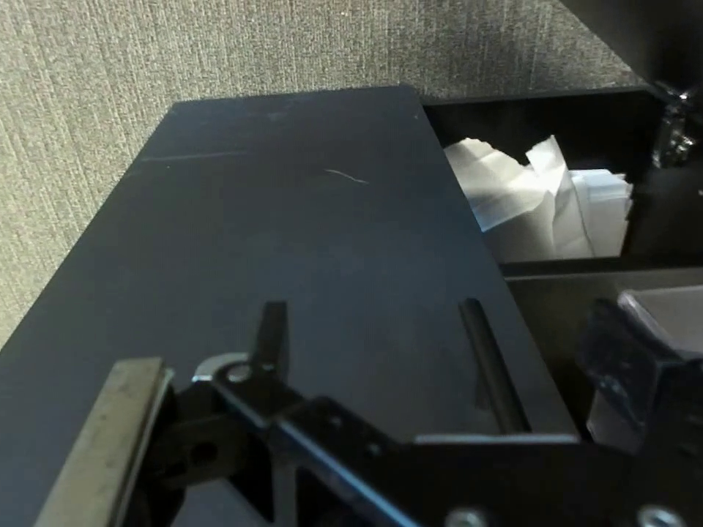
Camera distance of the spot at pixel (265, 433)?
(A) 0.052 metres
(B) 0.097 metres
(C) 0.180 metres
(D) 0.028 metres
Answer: (B) 0.097 metres
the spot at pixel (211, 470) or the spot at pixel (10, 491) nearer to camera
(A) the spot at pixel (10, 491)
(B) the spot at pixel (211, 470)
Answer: (B) the spot at pixel (211, 470)
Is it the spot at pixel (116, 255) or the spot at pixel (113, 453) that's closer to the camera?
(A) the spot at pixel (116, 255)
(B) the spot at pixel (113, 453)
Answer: (B) the spot at pixel (113, 453)
